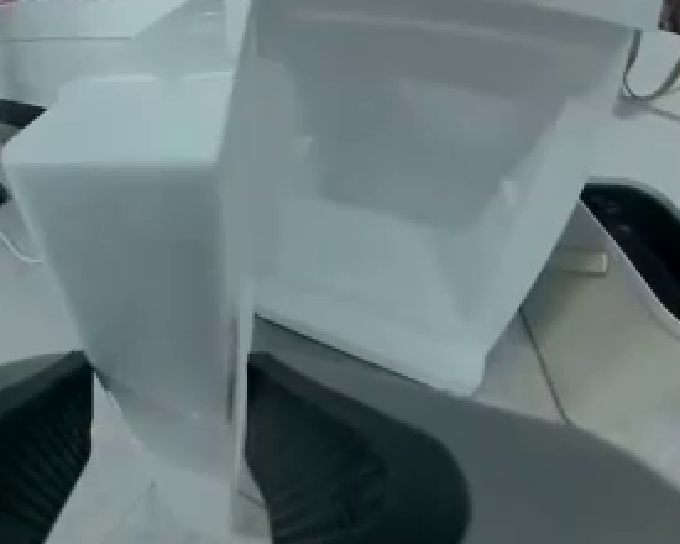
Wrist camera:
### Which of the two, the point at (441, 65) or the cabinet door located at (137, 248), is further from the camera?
the point at (441, 65)

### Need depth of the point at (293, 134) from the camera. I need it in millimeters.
304 millimeters

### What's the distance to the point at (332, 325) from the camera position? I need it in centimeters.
45.5 centimeters

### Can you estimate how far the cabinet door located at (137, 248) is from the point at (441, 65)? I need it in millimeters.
245 millimeters

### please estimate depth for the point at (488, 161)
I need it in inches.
11.0 inches

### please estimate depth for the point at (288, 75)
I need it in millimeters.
268 millimeters

